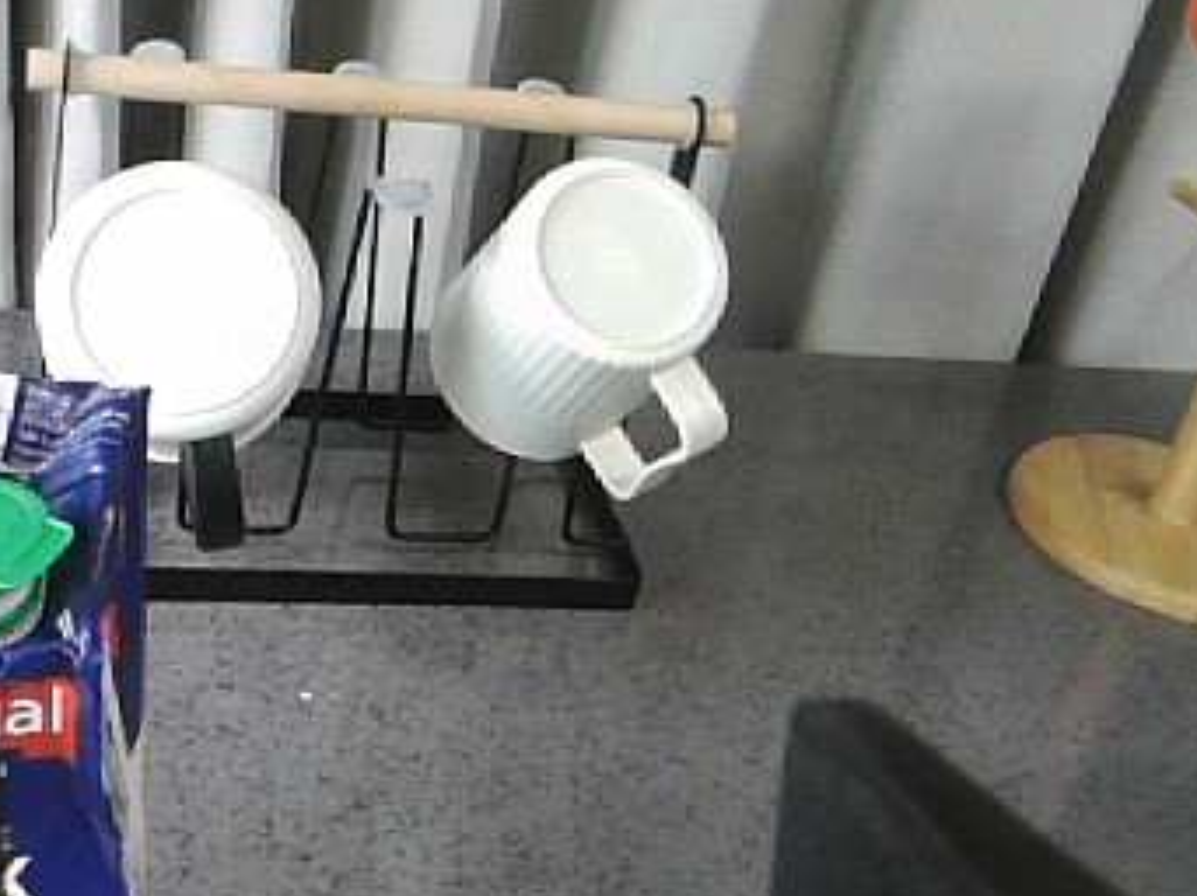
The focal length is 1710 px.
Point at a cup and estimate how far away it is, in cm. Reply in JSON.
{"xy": [579, 320], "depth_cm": 55.4}
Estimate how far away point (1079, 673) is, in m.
0.66
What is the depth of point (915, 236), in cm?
83.9
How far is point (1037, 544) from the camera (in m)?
0.73
